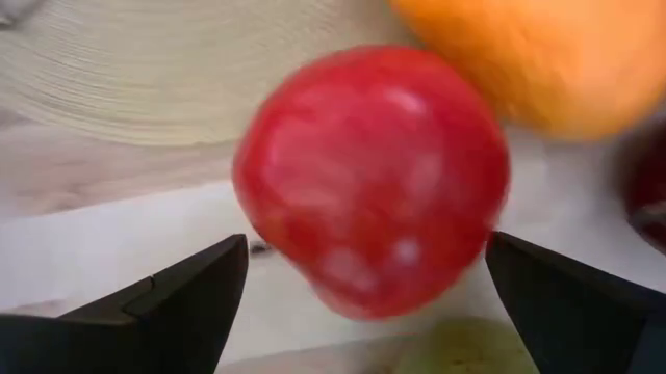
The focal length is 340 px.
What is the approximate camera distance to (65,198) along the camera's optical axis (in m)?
0.16

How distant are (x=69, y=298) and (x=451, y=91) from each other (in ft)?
0.65

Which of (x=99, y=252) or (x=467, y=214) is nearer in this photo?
(x=467, y=214)

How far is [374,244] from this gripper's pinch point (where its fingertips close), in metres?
0.03

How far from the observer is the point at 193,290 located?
0.243 ft

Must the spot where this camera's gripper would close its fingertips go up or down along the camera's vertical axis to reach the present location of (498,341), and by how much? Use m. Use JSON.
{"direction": "down", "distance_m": 0.051}

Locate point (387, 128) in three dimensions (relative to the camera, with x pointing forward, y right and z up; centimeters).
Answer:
(8.3, 1.3, 1.5)

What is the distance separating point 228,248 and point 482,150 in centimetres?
7.4

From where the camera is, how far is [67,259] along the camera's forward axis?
0.16 meters

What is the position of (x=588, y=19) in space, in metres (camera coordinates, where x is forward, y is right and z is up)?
(0.089, 0.068, 0.046)

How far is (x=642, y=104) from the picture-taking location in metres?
0.10

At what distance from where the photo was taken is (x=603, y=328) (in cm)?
6.5

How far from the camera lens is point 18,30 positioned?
14.8 centimetres

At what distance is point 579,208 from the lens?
145 mm

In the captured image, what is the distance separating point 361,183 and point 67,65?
0.500 ft

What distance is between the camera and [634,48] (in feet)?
0.31

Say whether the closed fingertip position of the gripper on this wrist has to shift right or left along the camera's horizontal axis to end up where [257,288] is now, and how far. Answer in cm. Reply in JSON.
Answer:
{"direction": "left", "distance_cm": 4.7}

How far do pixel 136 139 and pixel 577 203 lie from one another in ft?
0.65

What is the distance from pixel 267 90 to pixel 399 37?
2.33 inches

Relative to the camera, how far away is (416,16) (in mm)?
103

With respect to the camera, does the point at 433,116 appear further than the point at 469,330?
No

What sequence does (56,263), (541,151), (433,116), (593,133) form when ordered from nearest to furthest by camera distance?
(433,116) → (593,133) → (541,151) → (56,263)

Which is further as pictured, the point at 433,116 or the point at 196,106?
the point at 196,106

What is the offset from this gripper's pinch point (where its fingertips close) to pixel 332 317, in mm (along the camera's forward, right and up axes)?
(49, -12, -41)

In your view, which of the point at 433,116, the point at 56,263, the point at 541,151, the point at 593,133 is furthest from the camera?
the point at 56,263

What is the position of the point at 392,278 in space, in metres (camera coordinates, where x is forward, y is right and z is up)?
(0.087, 0.015, -0.023)

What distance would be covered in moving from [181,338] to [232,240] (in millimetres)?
33
